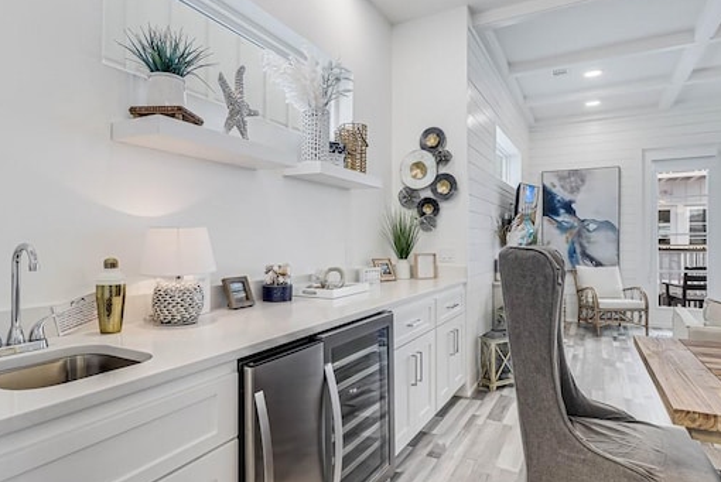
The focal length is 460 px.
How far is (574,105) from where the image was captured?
19.9 ft

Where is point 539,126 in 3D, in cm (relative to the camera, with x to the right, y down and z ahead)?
(263, -168, 679)

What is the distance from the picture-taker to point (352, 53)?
10.8 ft

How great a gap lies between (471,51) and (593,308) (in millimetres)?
3631

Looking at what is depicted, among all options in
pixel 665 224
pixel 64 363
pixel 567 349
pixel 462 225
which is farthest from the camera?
pixel 665 224

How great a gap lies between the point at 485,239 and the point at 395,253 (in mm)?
1086

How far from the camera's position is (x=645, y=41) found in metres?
4.21

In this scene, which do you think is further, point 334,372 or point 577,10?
point 577,10

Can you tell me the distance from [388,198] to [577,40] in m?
2.36

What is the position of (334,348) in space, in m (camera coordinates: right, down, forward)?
(-0.10, 0.40, 1.71)

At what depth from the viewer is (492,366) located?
3704 mm

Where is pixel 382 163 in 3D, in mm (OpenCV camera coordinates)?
(173, -621, 3672)

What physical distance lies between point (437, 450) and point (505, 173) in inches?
168

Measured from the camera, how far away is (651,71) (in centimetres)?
496

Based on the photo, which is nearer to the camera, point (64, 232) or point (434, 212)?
point (64, 232)

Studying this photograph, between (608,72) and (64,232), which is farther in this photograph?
(608,72)

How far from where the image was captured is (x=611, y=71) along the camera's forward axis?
4.96m

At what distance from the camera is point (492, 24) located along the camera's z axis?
3749 mm

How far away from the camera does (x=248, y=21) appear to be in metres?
2.41

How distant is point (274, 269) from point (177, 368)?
1260 millimetres

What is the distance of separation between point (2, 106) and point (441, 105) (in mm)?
2978

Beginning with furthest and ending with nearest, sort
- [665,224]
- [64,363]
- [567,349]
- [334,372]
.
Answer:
[665,224]
[567,349]
[334,372]
[64,363]

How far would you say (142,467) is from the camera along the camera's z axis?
100 cm
